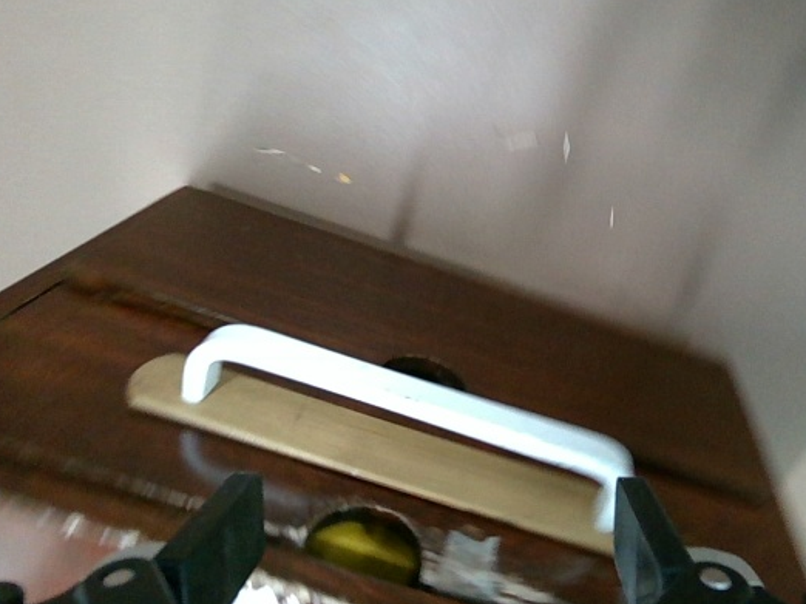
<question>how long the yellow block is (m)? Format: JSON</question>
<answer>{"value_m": 0.032}</answer>
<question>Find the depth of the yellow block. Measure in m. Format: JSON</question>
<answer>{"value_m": 0.184}</answer>
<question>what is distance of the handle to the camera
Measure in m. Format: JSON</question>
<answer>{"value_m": 0.198}</answer>
